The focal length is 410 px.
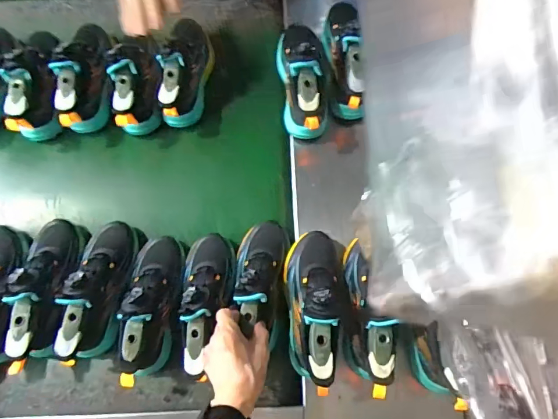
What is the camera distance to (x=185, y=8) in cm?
84.4

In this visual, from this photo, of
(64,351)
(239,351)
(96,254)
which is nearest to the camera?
(239,351)

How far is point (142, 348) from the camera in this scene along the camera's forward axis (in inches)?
23.12

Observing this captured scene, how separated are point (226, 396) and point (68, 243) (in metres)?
0.392

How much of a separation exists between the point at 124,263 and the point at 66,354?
15.4cm

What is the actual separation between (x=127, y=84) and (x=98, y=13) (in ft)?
1.057

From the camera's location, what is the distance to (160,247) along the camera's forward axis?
671 millimetres

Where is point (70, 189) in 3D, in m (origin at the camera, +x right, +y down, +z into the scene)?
(-0.391, -0.038, 0.767)

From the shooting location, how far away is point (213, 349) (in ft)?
1.737

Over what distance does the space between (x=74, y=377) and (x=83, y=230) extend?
9.58 inches

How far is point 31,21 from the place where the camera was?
90.8cm

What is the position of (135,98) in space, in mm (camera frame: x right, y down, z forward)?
(-251, -193, 716)

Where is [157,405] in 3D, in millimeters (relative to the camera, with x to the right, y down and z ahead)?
(-189, 304, 633)

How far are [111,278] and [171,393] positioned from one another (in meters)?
0.202

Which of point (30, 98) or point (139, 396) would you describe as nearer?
point (139, 396)

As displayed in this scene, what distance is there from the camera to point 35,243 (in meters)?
0.722

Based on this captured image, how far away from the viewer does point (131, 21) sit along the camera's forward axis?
0.658 metres

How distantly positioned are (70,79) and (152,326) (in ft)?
1.510

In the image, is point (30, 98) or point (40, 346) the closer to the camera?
point (40, 346)

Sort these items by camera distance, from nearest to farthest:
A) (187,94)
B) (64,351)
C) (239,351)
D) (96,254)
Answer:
1. (239,351)
2. (64,351)
3. (96,254)
4. (187,94)

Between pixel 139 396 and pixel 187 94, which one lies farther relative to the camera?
pixel 187 94

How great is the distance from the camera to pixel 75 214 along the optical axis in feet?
2.440

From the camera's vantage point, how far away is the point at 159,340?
63.1 centimetres
